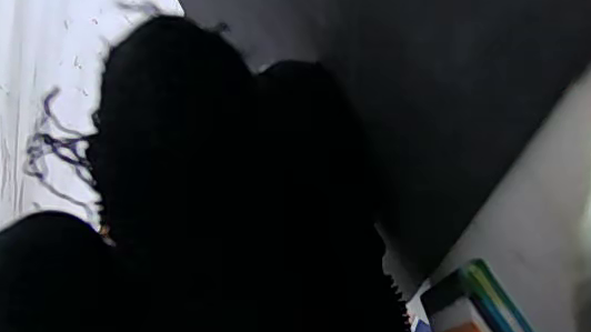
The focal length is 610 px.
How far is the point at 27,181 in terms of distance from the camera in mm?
360

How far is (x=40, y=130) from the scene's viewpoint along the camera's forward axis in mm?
357

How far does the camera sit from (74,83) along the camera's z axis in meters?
0.377

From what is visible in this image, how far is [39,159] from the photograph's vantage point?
0.366 metres
